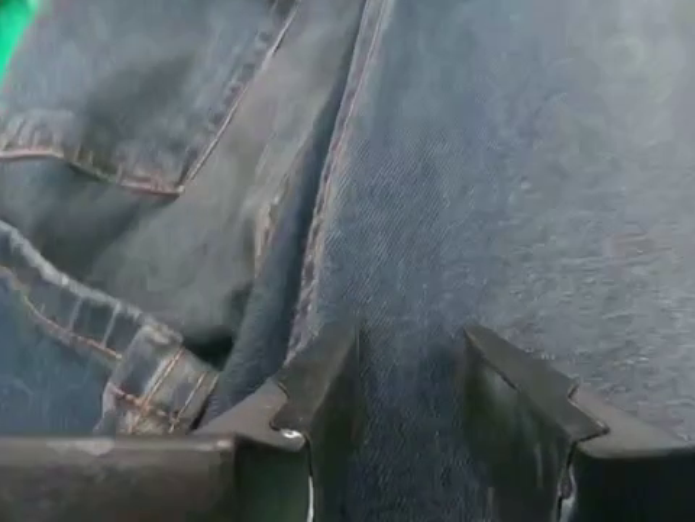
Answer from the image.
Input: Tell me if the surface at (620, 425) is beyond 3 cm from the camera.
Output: yes
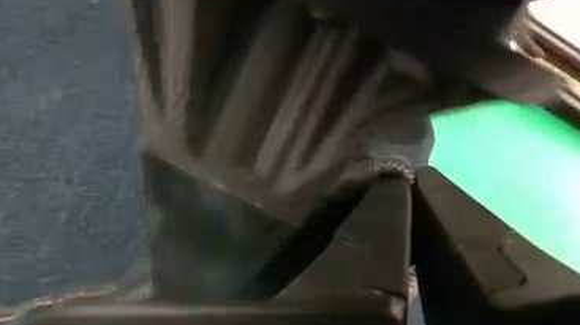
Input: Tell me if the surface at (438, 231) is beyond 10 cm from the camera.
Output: no
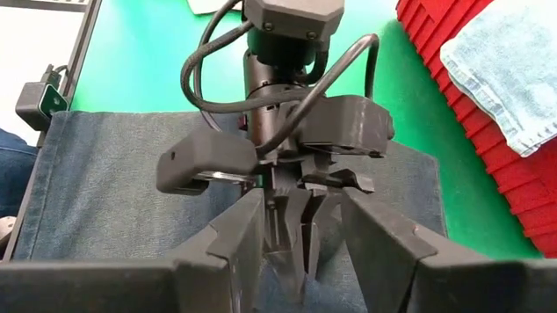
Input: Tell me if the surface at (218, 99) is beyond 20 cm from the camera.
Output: yes
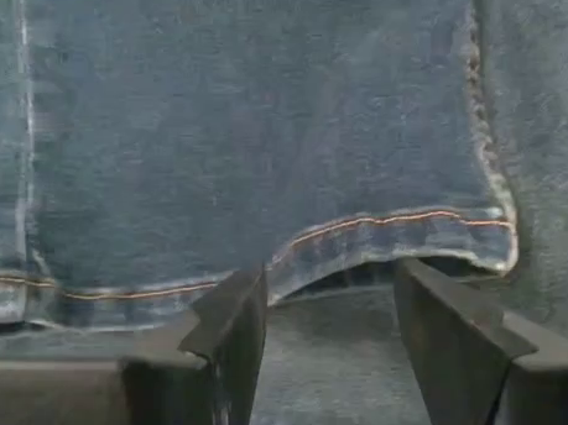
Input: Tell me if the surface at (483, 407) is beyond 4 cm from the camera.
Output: yes
